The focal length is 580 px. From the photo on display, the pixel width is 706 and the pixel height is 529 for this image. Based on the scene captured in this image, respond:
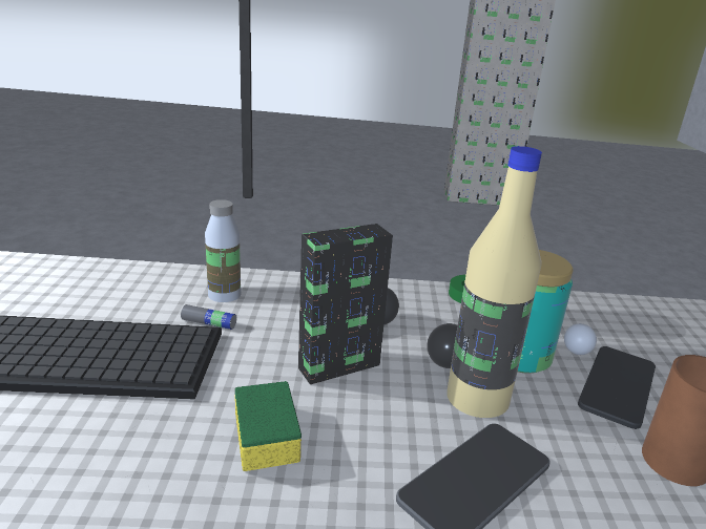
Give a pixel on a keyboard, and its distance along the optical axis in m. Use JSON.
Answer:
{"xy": [68, 355], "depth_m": 0.695}

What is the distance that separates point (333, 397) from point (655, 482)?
35.4cm

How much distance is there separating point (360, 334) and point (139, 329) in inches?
11.01

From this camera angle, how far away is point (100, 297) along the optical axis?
33.29 inches

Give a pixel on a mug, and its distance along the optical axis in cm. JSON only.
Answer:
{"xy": [693, 419], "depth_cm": 54.4}

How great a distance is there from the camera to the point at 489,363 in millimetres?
622

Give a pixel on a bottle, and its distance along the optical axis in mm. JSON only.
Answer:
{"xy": [498, 297], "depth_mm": 586}

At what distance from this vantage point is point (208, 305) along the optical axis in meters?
0.841

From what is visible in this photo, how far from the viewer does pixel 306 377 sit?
70.0 centimetres

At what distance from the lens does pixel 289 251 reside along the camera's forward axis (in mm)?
2612

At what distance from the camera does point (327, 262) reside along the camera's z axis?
629 mm

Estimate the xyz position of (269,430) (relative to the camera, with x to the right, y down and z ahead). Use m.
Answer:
(-0.080, 0.160, 0.569)

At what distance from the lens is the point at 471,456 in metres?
0.589

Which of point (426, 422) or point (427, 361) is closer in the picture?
point (426, 422)

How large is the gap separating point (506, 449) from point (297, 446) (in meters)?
0.216

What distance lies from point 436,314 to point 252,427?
368mm

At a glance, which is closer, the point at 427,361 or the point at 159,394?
the point at 159,394

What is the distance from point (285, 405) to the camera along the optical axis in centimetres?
60.3

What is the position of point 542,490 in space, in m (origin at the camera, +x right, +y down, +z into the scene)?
(0.187, 0.223, 0.562)

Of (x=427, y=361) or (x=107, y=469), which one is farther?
(x=427, y=361)
